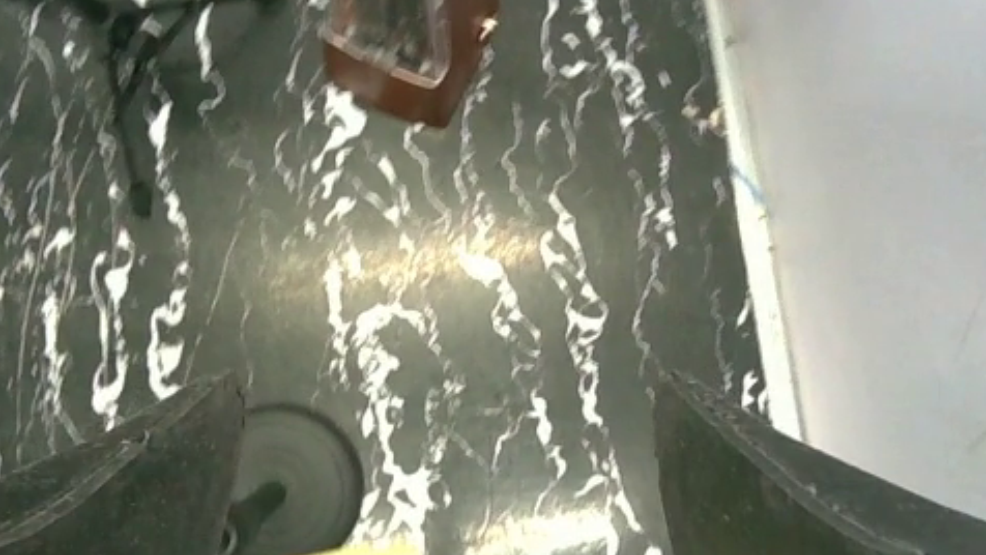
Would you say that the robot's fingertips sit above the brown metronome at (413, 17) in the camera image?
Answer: No.
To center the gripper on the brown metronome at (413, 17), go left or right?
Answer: Pretty sure it's left.
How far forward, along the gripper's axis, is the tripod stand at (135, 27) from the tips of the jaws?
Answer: 34.8 centimetres from the fingertips.
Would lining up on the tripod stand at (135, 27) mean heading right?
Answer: no
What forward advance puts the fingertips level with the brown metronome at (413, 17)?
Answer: 31.7 centimetres forward.
